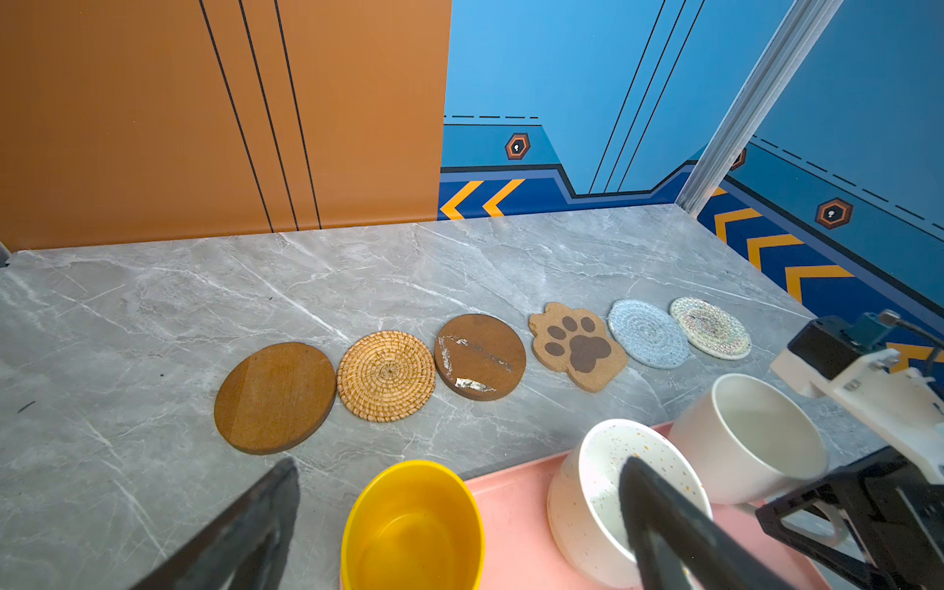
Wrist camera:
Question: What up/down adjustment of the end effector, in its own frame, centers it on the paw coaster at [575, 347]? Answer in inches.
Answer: Down 6.4 inches.

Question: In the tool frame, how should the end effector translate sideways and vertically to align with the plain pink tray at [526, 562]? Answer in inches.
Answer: Right 2.2 inches and down 8.7 inches.

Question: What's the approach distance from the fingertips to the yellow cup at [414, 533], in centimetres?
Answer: 9.7 centimetres.

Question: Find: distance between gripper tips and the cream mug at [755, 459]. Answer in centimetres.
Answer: 27.0 centimetres.

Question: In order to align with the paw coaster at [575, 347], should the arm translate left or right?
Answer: Right.

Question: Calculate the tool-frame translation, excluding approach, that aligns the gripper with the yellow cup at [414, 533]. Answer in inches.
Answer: Left 1.4 inches and down 7.8 inches.

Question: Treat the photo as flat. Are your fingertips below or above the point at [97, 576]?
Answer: Above.

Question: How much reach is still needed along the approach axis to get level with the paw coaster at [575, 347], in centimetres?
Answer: 28.1 centimetres.

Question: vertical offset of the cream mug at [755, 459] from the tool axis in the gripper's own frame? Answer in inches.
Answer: Down 4.9 inches.

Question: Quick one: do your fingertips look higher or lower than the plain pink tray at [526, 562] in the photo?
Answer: Higher.

